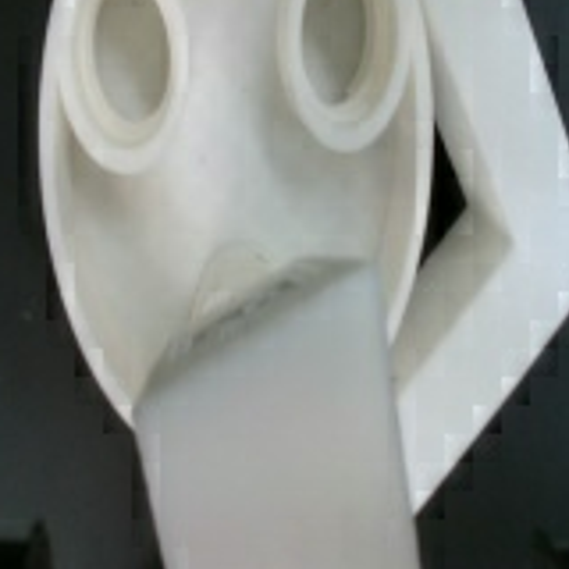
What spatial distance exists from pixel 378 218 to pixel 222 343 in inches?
3.76

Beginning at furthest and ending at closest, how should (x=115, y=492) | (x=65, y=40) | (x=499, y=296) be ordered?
(x=115, y=492) → (x=499, y=296) → (x=65, y=40)

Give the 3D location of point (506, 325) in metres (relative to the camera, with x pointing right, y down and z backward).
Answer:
(0.061, 0.006, -0.160)

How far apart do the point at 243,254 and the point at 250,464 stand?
0.094m

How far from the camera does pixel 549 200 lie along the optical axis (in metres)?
0.156

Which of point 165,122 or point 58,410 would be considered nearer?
point 165,122

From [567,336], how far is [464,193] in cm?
4.9

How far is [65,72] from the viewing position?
0.135 m

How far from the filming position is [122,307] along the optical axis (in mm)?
162

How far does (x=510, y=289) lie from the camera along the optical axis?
0.159 m

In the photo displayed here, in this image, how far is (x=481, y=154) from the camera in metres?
0.152

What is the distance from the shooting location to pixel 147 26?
0.156 meters

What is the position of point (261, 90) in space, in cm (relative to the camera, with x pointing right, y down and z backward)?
(-0.7, -3.2, -16.2)

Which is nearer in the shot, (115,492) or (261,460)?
(261,460)

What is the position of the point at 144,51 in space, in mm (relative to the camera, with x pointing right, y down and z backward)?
(-40, -37, -157)

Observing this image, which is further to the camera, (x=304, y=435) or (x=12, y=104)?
(x=12, y=104)

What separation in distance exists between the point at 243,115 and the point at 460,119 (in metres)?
0.060

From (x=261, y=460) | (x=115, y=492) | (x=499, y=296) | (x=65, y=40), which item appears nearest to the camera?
(x=261, y=460)

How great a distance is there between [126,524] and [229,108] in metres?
0.087

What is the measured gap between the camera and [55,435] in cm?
17.9

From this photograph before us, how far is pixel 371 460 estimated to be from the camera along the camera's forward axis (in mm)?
79

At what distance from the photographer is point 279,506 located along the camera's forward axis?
0.078 m
